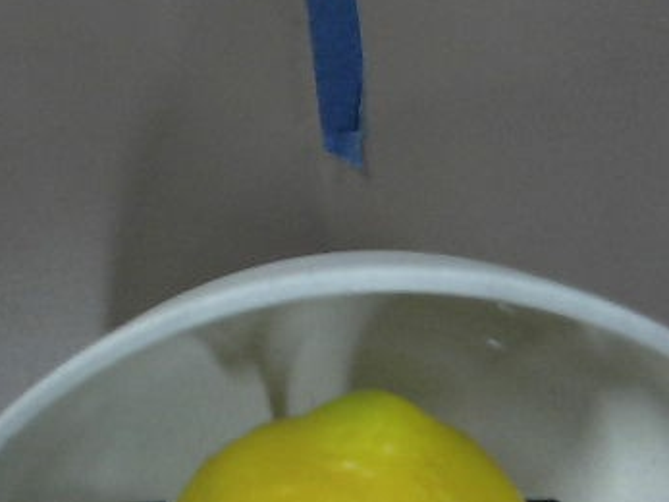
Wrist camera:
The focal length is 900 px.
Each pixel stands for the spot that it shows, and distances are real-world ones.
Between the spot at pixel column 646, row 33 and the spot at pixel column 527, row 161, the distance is 3.3 cm.
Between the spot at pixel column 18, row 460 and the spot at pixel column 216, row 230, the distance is 6.2 cm.
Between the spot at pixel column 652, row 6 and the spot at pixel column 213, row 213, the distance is 9.5 cm.
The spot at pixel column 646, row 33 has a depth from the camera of 17.8 cm.
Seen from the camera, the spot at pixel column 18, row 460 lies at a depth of 14.5 cm.
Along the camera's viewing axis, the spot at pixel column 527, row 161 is 18.4 cm out.
